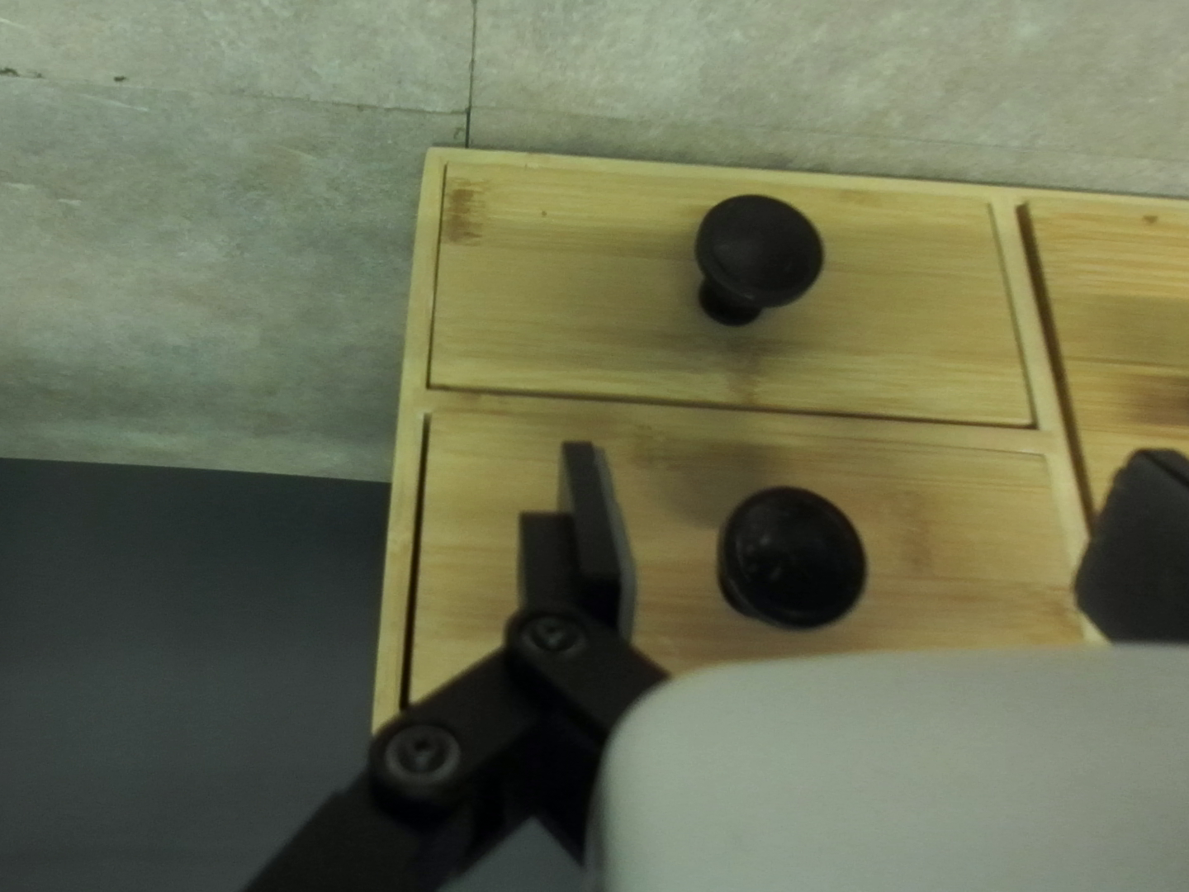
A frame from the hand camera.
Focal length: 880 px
The width across the round black knob works out to 2.9 cm.
